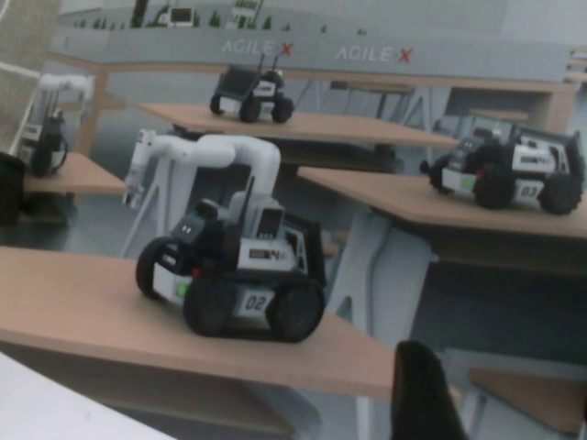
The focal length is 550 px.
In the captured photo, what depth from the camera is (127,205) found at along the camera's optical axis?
0.189 metres

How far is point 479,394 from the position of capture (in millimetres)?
139

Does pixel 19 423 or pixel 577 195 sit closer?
pixel 577 195

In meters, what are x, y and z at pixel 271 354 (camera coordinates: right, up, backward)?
(-0.006, -0.034, -0.156)

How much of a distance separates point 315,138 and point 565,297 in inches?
3.12

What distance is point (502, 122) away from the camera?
150 mm

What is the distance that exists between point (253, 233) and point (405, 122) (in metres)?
0.055

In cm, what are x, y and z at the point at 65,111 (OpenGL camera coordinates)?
(-8.5, 4.6, -21.1)

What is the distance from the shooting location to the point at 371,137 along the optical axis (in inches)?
6.26

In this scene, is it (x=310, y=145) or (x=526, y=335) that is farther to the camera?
(x=310, y=145)

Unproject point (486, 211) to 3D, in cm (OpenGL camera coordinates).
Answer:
(5.1, 0.6, -14.7)

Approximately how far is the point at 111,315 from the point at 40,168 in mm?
70

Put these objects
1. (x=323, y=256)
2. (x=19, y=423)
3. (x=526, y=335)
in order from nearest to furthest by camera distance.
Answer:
(x=526, y=335) → (x=323, y=256) → (x=19, y=423)

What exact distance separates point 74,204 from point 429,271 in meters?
0.126

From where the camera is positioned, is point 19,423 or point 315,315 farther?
point 19,423

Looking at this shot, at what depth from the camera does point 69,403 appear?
184mm

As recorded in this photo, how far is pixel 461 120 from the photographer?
0.154 meters

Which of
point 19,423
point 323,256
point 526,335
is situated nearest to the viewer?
point 526,335

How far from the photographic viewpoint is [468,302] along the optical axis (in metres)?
0.144

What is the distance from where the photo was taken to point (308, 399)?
0.151 m

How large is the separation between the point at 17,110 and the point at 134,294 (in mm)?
111

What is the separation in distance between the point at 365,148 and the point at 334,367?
0.205 feet

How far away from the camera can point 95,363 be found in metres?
0.181
